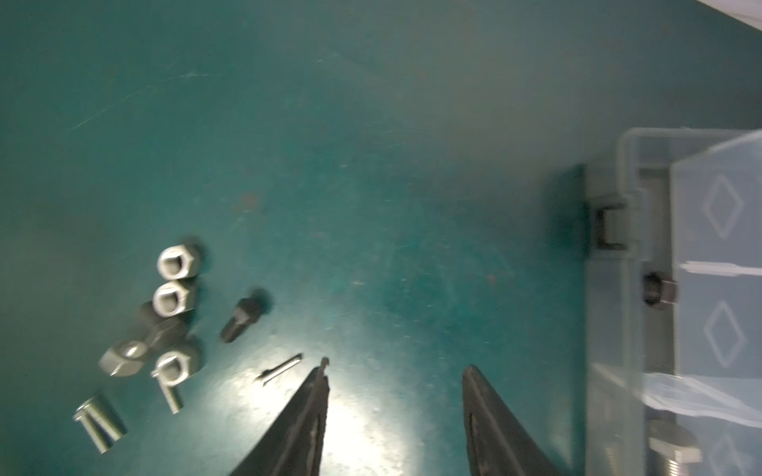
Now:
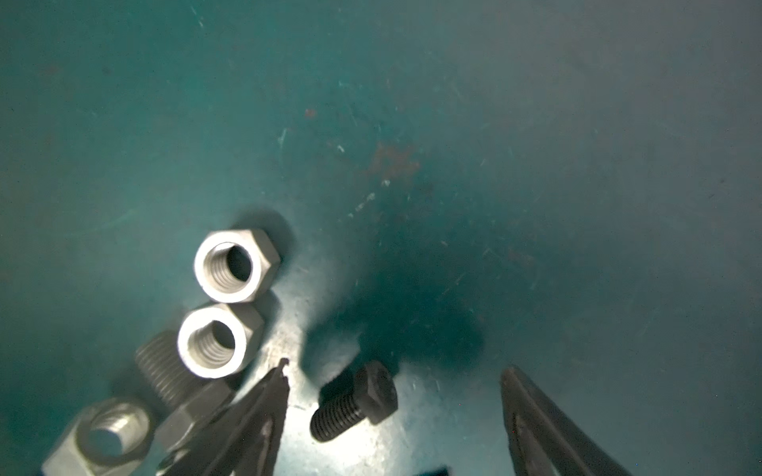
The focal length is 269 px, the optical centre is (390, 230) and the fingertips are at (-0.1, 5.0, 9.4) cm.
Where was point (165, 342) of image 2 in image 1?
[146, 305]
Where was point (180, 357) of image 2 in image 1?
[154, 309]
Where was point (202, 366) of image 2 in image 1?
[164, 311]
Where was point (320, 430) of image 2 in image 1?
[223, 336]
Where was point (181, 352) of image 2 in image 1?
[154, 305]
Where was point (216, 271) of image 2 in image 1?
[168, 266]
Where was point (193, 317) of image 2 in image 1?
[158, 289]
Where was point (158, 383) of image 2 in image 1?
[145, 321]
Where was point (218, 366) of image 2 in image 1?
[172, 310]
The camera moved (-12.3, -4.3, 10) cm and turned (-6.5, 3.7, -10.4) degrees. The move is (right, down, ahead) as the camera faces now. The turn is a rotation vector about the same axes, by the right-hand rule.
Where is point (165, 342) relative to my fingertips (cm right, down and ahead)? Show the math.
Same point in image 1: (146, 305)
Lens distortion: small
Without the rotation = (146, 305) rotated by (6.5, -3.7, 10.4) degrees = (109, 228)
Parallax in y = 228 − 342 = -114 px
Pixels from centre = 228 − 230 = -2 px
Depth = (focal length × move down − pixels from centre × move ahead) / parallax = (269 × (-4.3) − (-2) × 10) / (-114) = (-1156.7 − (-20)) / (-114) = -1136.7 / (-114) = 10.0 cm
Right of the camera ≈ -8.5 cm
Down from the camera ≈ 3.9 cm
Offset = (right, down, depth) − fingertips = (-8.5, 3.9, 10.0) − (-0.1, 5.0, 9.4) = (-8.4, -1.1, 0.6) cm
Between the fingers? no
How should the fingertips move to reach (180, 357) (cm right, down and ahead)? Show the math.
Same point in image 1: (154, 309)
Lens distortion: small
Without the rotation = (154, 309) rotated by (6.5, -3.7, 10.4) degrees = (118, 234)
Parallax in y = 234 − 357 = -123 px
Pixels from centre = 234 − 230 = 4 px
Depth = (focal length × move down − pixels from centre × move ahead) / parallax = (269 × (-4.3) − 4 × 10) / (-123) = (-1156.7 − 40) / (-123) = -1196.7 / (-123) = 9.7 cm
Right of the camera ≈ -7.7 cm
Down from the camera ≈ 4.4 cm
Offset = (right, down, depth) − fingertips = (-7.7, 4.4, 9.7) − (-0.1, 5.0, 9.4) = (-7.6, -0.6, 0.3) cm
Between the fingers? no
